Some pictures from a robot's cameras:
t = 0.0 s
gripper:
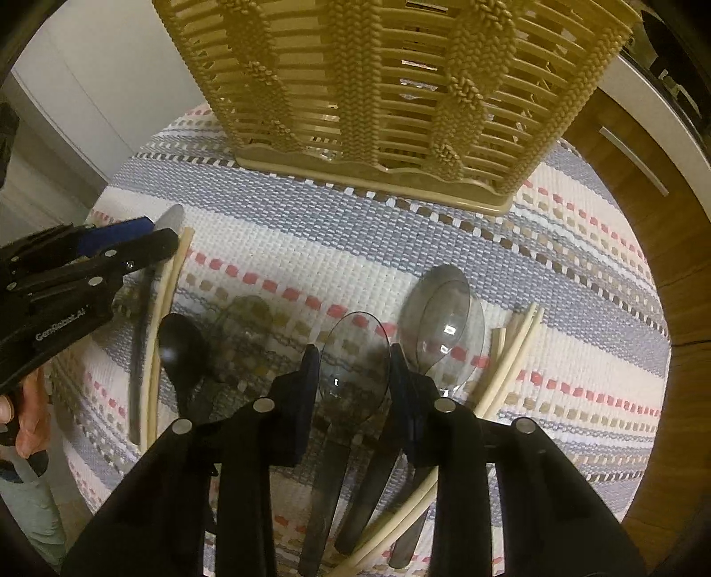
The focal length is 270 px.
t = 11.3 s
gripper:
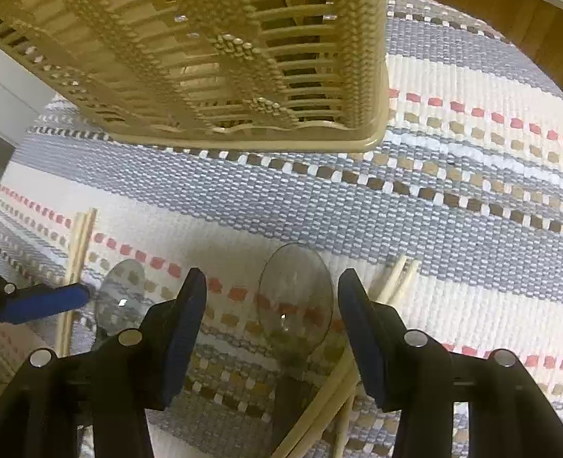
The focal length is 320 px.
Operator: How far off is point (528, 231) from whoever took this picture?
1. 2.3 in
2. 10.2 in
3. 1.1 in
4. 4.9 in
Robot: 4. 4.9 in
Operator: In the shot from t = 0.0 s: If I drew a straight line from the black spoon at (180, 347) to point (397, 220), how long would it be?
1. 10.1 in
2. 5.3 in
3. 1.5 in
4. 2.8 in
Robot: 2. 5.3 in
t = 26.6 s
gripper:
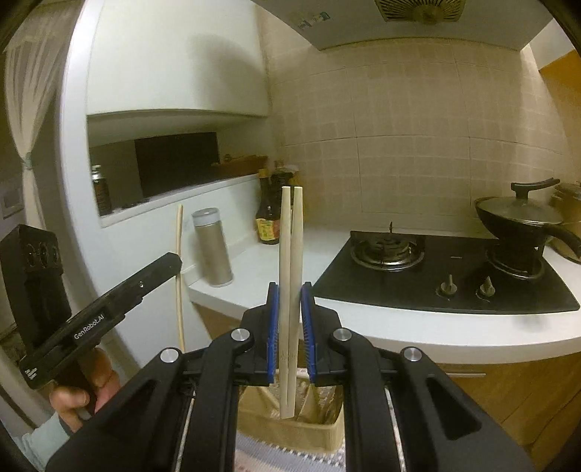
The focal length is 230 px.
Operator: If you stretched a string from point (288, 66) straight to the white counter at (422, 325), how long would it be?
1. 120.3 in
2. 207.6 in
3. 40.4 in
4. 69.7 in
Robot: 3. 40.4 in
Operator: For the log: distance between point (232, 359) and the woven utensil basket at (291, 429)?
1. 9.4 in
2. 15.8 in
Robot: 1. 9.4 in
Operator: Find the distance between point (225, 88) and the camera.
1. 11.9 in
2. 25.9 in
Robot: 2. 25.9 in
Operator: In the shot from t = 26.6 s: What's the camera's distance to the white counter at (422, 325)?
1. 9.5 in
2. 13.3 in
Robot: 2. 13.3 in
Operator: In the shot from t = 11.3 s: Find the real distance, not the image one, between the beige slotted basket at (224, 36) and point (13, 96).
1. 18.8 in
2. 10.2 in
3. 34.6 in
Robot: 1. 18.8 in
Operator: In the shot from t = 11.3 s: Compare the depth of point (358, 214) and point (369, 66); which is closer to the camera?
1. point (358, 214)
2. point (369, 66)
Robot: 2. point (369, 66)
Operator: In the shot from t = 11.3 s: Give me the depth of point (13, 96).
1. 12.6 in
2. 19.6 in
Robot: 1. 12.6 in
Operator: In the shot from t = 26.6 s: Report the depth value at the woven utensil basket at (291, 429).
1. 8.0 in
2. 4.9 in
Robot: 1. 8.0 in
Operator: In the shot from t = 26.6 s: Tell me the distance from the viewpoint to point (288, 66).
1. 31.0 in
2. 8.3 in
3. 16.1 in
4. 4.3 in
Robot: 1. 31.0 in
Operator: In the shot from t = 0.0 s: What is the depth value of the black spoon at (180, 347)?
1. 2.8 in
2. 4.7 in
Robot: 2. 4.7 in
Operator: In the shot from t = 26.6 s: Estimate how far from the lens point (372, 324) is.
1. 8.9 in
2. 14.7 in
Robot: 2. 14.7 in
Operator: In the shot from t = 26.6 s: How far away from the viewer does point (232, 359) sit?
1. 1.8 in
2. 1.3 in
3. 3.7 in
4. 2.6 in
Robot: 4. 2.6 in
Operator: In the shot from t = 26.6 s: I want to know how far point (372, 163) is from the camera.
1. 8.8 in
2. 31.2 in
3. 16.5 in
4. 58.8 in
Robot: 2. 31.2 in
